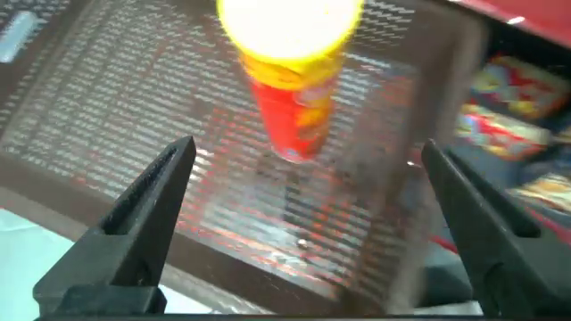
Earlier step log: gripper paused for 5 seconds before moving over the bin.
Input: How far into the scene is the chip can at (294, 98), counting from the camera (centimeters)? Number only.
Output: 17.6
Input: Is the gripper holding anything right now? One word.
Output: Nothing
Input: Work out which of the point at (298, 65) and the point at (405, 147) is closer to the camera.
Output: point at (298, 65)
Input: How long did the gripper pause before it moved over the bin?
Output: It paused for 5 seconds.
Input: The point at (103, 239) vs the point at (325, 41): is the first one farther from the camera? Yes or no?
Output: No
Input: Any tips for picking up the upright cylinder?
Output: Grip gently around the sides, keep upright.
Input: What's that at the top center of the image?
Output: It's a red and yellow cylindrical container with a pale yellow top.
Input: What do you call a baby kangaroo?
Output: A baby kangaroo is called a joey.
